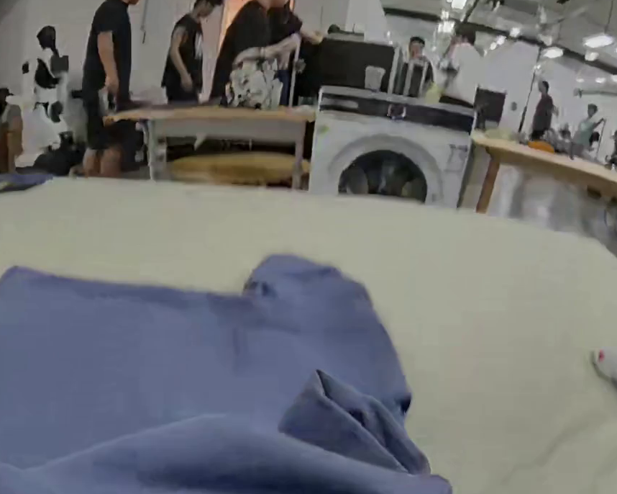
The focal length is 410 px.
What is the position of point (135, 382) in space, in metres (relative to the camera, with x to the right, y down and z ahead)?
(-0.187, 0.128, 0.395)

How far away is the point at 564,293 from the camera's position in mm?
647

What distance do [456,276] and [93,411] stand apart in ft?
1.898

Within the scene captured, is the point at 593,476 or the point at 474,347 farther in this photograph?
the point at 474,347

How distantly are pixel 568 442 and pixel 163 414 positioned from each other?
15.82 inches

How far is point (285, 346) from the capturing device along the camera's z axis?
1.454 feet

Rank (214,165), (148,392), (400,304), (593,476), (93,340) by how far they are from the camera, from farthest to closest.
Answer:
(214,165), (400,304), (93,340), (148,392), (593,476)

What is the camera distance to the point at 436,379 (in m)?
0.413

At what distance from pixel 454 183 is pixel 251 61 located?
106.0 centimetres

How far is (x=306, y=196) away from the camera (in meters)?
1.104

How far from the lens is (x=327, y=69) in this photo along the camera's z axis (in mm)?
3221

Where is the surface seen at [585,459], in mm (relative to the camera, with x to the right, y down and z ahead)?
(260, 196, 287)

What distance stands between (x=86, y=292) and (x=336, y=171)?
1.209 m

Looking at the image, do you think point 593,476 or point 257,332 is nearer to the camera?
point 593,476

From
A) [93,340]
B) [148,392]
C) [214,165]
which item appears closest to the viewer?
[148,392]

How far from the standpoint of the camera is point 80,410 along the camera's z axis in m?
0.356

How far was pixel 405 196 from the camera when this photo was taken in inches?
64.26

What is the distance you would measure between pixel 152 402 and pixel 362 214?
2.320 feet

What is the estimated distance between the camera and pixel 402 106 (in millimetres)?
1477

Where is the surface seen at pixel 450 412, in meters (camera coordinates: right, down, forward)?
(0.138, 0.163, 0.362)

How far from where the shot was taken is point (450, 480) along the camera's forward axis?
0.933 feet

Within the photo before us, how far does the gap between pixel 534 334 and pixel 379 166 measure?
1179 millimetres
